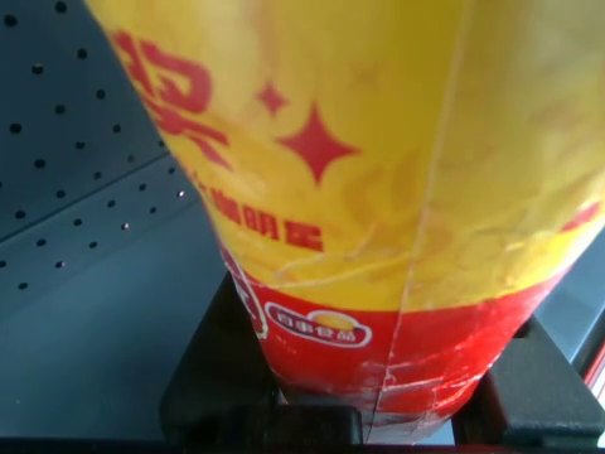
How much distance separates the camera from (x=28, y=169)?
0.23 metres

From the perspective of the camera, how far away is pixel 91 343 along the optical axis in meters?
0.25

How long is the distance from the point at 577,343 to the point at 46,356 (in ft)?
1.08

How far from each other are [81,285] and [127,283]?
1.14 inches

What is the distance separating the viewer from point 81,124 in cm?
24.0

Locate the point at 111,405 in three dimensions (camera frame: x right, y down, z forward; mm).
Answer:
(-106, 99, 230)

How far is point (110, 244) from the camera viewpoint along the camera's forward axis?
0.28 metres

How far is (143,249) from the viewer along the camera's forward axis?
295 mm

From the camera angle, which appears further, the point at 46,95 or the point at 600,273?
the point at 600,273

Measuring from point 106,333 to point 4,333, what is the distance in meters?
0.06

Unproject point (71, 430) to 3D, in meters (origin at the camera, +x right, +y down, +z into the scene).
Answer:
(-0.123, 0.108, 0.221)

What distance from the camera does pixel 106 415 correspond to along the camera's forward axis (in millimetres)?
226

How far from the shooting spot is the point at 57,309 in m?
0.26

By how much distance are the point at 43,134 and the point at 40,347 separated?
124 mm

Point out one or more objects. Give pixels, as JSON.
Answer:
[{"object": "tilted can", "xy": [425, 189]}]

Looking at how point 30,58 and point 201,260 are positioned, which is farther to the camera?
point 201,260

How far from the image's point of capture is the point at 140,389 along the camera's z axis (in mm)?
237
